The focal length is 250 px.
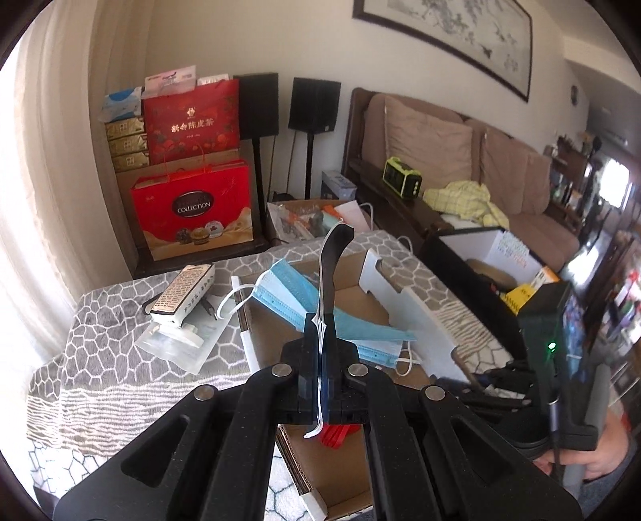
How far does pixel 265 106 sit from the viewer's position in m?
0.662

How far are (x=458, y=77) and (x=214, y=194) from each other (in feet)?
4.917

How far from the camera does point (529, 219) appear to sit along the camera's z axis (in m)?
1.253

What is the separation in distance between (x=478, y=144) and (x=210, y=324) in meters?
1.472

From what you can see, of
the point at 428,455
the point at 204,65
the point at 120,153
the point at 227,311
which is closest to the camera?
the point at 428,455

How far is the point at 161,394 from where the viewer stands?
195mm

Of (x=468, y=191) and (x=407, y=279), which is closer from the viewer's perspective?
(x=407, y=279)

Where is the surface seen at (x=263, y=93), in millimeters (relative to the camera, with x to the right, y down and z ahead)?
(-169, -507, 627)

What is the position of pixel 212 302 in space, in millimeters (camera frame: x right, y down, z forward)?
(-139, 58, 305)

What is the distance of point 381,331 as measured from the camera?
25.0 cm

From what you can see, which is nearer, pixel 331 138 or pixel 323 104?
pixel 323 104

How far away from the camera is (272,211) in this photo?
0.758 m

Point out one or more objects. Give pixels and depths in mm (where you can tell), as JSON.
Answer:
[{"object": "open cardboard box", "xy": [405, 308], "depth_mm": 267}, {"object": "grey patterned blanket", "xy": [100, 360]}, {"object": "thin flat black pouch", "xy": [332, 273]}, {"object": "clear plastic bag", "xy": [180, 341]}, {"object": "sofa", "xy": [460, 160], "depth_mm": 977}, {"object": "small printed box", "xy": [184, 292], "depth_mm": 266}]

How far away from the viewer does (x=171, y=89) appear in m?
0.458

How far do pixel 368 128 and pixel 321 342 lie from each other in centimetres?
110.0

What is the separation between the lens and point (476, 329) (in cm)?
29.5

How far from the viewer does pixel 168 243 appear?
0.613 m

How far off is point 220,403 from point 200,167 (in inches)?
26.82
